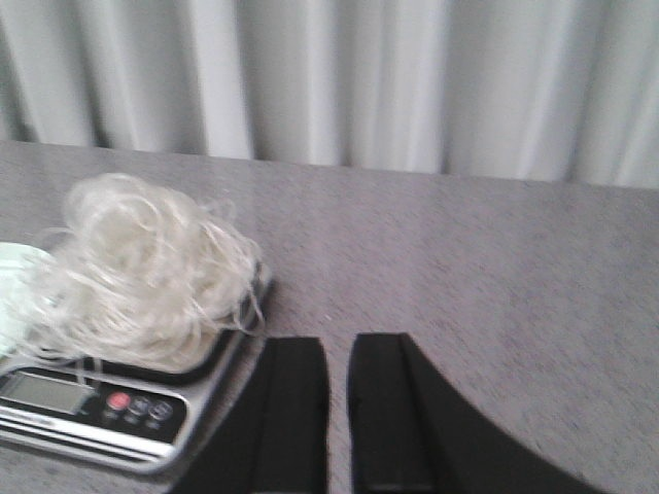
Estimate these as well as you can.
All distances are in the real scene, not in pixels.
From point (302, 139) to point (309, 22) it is 16.1 centimeters.
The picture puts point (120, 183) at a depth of 36.6 centimeters.
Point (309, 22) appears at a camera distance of 61.2 centimeters.
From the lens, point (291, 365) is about 9.4 centimeters away.
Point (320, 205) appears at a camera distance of 60.6 centimeters.
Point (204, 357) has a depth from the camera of 34.7 centimeters.
